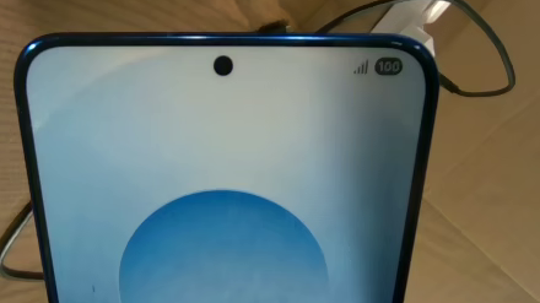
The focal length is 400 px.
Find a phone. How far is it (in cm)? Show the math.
Location: (227, 147)
Edge pixels: (37, 230), (414, 230)
Size in the image = 414 - 37 = 377 px
Physical size: about 7.4 cm
Distance = focal length * physical size / size in the image = 400 * 7.4 / 377 = 7.9 cm
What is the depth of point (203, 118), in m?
0.071
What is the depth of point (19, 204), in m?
0.210
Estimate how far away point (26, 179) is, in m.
0.200
